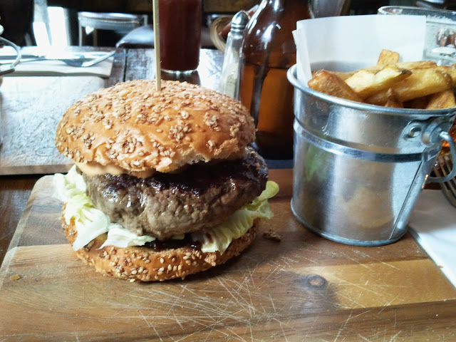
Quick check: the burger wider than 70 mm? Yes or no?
Yes
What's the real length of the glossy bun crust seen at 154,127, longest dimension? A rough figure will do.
It's about 107 mm long.
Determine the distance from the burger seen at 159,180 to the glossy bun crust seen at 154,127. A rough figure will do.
Close to 30 mm.
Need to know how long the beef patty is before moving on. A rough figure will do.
It comes to about 93 mm.
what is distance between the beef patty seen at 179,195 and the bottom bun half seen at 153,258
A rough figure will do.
I'd say 39 mm.
